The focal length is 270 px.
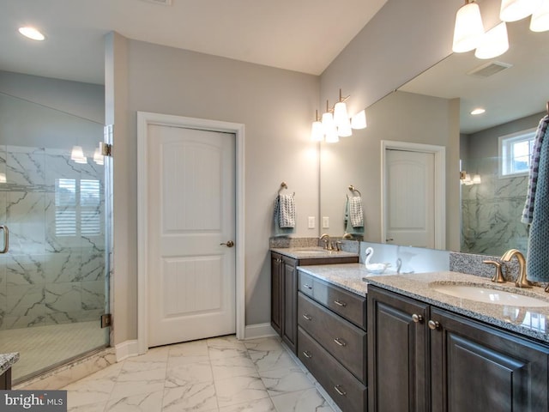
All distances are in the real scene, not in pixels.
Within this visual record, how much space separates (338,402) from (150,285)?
1784mm

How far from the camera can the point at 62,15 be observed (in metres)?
2.05

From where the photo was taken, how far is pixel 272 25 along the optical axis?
222cm

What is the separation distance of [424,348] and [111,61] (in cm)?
288

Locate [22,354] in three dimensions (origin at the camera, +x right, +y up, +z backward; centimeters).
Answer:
(-193, -114, -206)

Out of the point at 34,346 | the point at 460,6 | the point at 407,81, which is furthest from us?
the point at 34,346

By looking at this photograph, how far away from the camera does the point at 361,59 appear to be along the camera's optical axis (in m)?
2.32

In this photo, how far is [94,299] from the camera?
2.63 meters

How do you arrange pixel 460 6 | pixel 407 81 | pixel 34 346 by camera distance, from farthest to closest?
pixel 34 346 → pixel 407 81 → pixel 460 6

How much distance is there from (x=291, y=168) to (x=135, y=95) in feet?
5.21

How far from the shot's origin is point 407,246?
6.13ft

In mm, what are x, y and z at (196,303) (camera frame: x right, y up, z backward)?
(-757, -939, -2592)

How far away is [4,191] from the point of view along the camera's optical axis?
2.41 metres

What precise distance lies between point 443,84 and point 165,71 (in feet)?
7.35

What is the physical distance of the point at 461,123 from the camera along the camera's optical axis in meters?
1.50

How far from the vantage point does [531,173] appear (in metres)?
0.93

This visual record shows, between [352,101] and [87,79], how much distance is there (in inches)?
112

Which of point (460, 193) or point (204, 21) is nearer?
point (460, 193)

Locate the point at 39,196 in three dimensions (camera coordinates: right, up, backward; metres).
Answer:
(-2.29, 0.10, -2.62)

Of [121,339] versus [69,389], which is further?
[121,339]

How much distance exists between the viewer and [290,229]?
279cm

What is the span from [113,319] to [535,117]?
301 centimetres

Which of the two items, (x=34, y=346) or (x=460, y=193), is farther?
(x=34, y=346)
